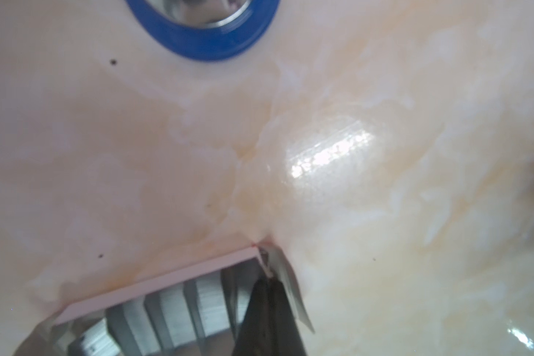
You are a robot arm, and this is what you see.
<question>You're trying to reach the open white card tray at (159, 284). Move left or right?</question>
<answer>To bring the tool in line with the open white card tray at (159, 284), nudge it left.</answer>
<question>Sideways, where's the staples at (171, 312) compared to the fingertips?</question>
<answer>The left/right displacement of the staples at (171, 312) relative to the tool tip is 33 millimetres left.</answer>
